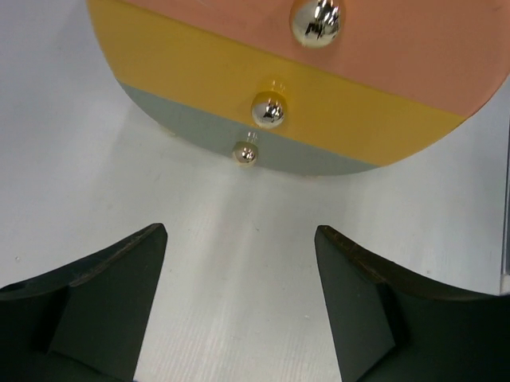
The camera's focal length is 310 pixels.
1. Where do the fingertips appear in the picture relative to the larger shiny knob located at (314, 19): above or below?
Below
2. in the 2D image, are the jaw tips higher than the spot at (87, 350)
Yes
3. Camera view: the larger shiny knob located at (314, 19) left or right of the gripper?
Right
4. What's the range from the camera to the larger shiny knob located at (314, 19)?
Approximately 5.1 inches
